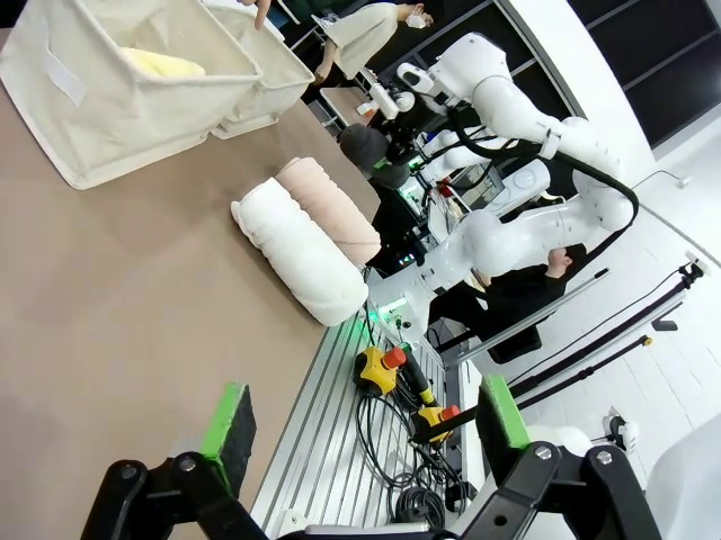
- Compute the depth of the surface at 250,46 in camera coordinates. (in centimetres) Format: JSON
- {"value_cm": 75.4}
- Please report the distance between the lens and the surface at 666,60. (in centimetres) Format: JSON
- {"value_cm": 337.6}
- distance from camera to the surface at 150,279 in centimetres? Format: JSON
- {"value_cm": 35.2}
